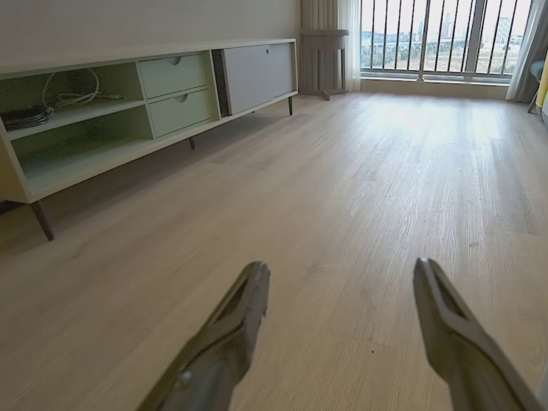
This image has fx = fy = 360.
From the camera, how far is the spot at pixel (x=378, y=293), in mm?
886 millimetres, roughly.
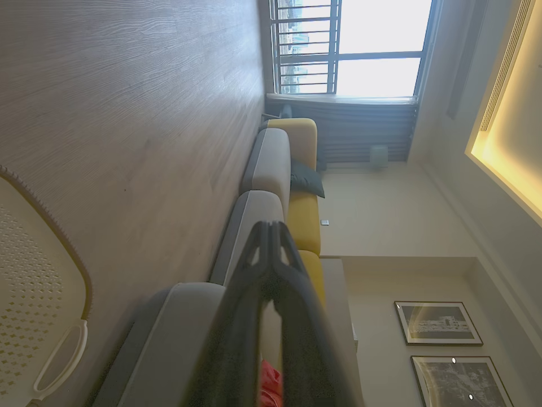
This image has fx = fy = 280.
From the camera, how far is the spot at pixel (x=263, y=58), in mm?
3504 millimetres, roughly.
